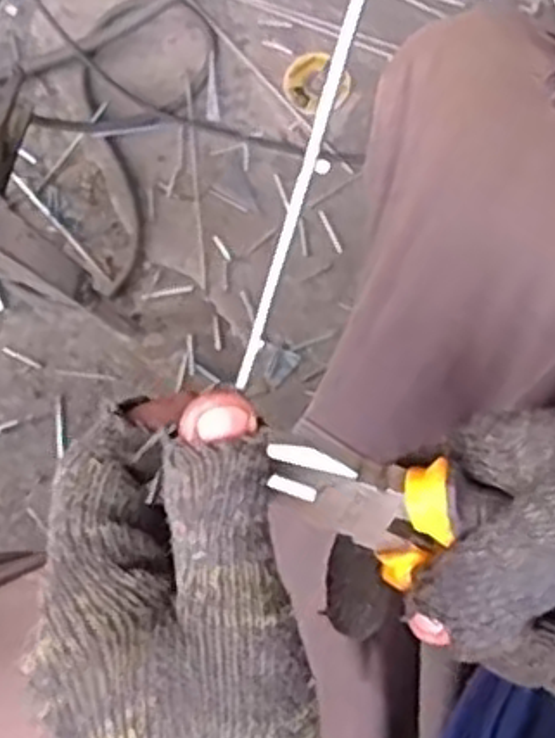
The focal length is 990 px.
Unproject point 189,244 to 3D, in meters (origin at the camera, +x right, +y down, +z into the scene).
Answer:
(-0.080, -0.115, 0.897)

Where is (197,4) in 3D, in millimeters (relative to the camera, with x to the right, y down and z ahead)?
(-77, -354, 928)

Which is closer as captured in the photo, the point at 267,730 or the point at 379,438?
the point at 267,730

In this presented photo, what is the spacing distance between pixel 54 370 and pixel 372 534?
0.620 m

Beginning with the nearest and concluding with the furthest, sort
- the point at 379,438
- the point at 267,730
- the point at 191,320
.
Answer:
the point at 267,730
the point at 379,438
the point at 191,320

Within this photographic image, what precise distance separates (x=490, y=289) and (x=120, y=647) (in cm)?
30.4

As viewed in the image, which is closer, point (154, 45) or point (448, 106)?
point (448, 106)

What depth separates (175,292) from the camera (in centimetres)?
89.3

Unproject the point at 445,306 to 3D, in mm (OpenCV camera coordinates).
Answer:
(88, -33, 514)

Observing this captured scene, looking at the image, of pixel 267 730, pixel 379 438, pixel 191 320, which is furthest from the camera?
pixel 191 320

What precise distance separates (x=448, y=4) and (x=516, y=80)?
41.9 cm

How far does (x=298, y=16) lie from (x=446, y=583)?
2.421 ft

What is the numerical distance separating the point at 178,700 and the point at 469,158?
14.03 inches

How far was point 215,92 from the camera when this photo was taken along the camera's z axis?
2.989ft

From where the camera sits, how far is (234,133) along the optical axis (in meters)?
0.904

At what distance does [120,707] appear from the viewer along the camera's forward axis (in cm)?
26.6

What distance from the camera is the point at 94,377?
35.60 inches

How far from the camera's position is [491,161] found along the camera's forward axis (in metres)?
0.518

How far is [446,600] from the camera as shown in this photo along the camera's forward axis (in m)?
0.312

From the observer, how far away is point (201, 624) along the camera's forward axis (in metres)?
0.269

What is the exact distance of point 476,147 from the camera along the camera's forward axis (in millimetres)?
529

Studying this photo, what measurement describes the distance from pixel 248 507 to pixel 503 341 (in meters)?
0.267

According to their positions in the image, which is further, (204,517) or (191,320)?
(191,320)
